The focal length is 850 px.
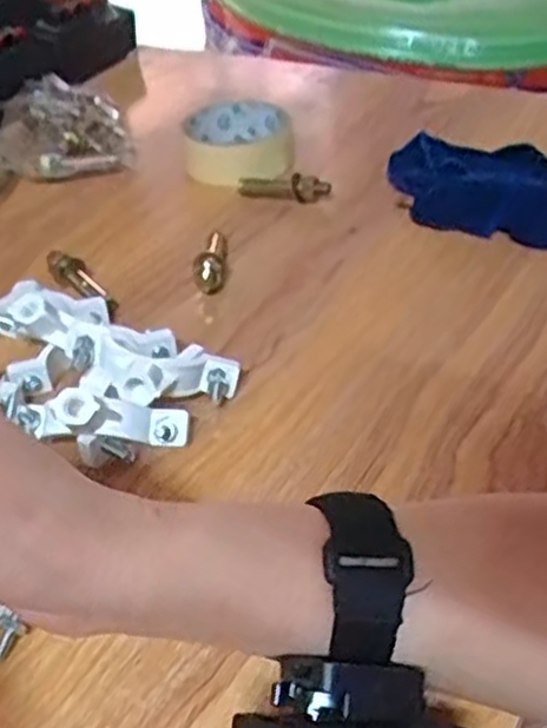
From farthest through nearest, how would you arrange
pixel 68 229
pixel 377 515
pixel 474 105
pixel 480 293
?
pixel 474 105 → pixel 68 229 → pixel 480 293 → pixel 377 515

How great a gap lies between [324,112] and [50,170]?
291 millimetres

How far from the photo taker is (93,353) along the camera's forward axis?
43.5cm

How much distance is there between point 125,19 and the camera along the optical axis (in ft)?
2.976

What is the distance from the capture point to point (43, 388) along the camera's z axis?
0.447 meters

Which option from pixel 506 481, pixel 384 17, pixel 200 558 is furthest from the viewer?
pixel 384 17

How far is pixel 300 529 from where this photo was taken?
25.2 cm

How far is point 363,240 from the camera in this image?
0.567 m

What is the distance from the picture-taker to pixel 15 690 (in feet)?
0.992

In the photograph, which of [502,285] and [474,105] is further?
[474,105]

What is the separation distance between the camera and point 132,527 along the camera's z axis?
0.755 feet

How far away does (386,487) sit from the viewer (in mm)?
389

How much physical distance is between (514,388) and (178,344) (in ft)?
0.587

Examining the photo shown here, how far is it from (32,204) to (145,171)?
9.5 centimetres

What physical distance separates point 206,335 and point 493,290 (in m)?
0.169

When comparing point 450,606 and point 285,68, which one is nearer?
point 450,606

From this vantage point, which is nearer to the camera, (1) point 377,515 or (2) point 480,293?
(1) point 377,515

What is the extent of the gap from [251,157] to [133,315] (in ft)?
0.563

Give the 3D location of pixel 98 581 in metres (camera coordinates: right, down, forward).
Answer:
(-0.047, 0.059, 0.224)

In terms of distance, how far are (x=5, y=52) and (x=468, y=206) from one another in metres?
0.436

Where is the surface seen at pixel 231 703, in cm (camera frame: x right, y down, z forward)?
(-1.5, 12.4, 29.7)

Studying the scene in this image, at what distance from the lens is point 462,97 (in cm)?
77.2

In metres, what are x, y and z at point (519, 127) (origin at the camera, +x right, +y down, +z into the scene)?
(0.216, -0.206, 0.780)
